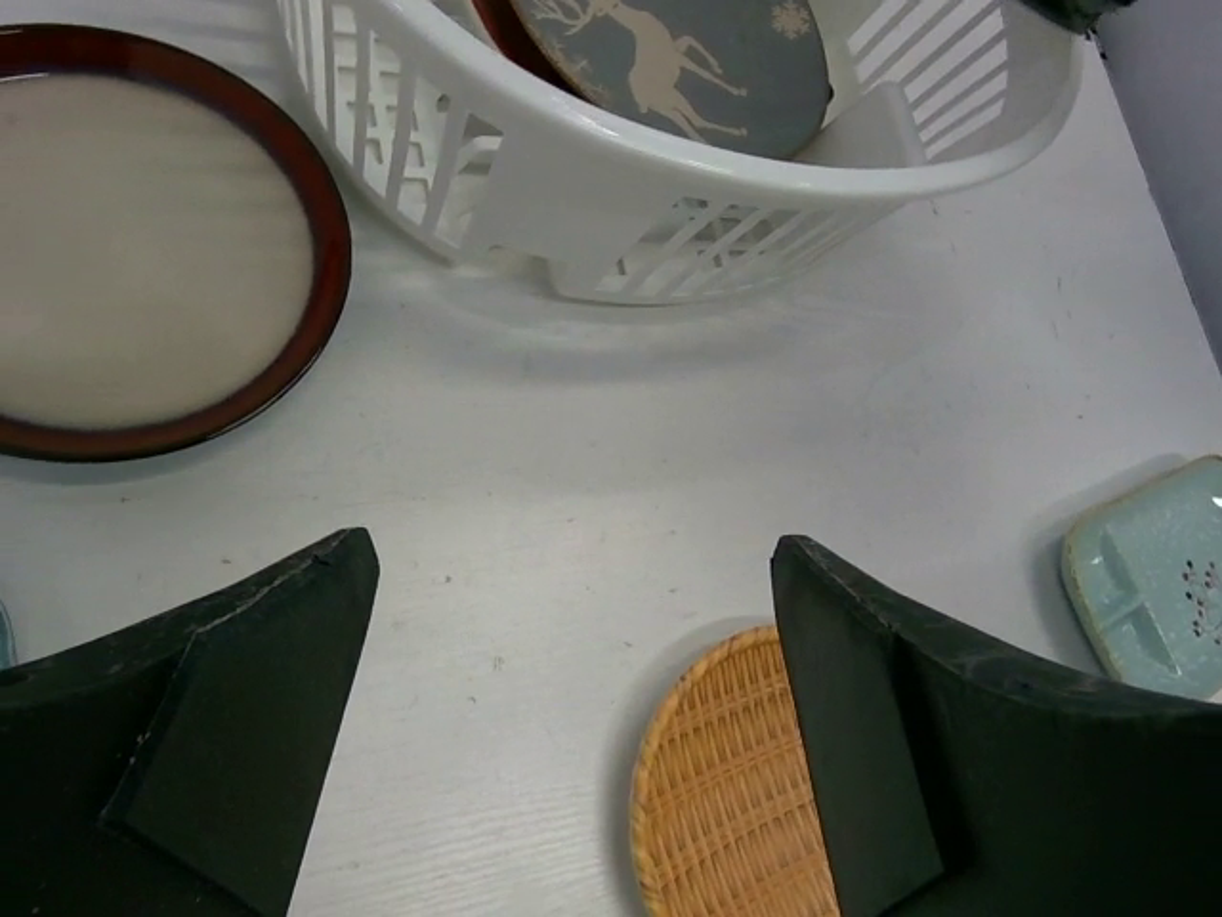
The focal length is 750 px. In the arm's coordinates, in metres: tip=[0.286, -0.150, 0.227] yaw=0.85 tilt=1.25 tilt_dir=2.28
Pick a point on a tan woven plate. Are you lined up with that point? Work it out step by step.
Tan woven plate: pixel (728, 839)
Where the gripper would land if lowered vertically: (403, 647)
Error right in the picture ≈ 0.153 m
Error up in the picture ≈ -0.084 m
Picture right, in the arm's axes = (cos(yaw), sin(yaw)) = (cos(0.85), sin(0.85)) = (0.660, 0.751)
Picture up, in the arm's axes = (-sin(yaw), cos(yaw)) = (-0.751, 0.660)
Move = error right × picture right + error up × picture up = 0.153 × (0.660, 0.751) + (-0.084) × (-0.751, 0.660) = (0.164, 0.059) m
Target = tip + move = (0.286, -0.150) + (0.164, 0.059) = (0.450, -0.091) m
Length of the move = √(0.164² + 0.059²) = 0.174 m
Lined up (within 0.02 m)? 0.174 ≥ 0.02, so no
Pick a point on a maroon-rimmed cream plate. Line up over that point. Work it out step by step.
Maroon-rimmed cream plate: pixel (31, 48)
Where the gripper would land if lowered vertically: (403, 647)
Error right in the picture ≈ -0.187 m
Error up in the picture ≈ 0.247 m
Picture right, in the arm's axes = (cos(yaw), sin(yaw)) = (cos(0.85), sin(0.85)) = (0.660, 0.751)
Picture up, in the arm's axes = (-sin(yaw), cos(yaw)) = (-0.751, 0.660)
Move = error right × picture right + error up × picture up = -0.187 × (0.660, 0.751) + 0.247 × (-0.751, 0.660) = (-0.309, 0.023) m
Target = tip + move = (0.286, -0.150) + (-0.309, 0.023) = (-0.023, -0.127) m
Length of the move = √((-0.309)² + 0.023²) = 0.310 m
Lined up before the move (within 0.02 m)? 0.310 ≥ 0.02, so no
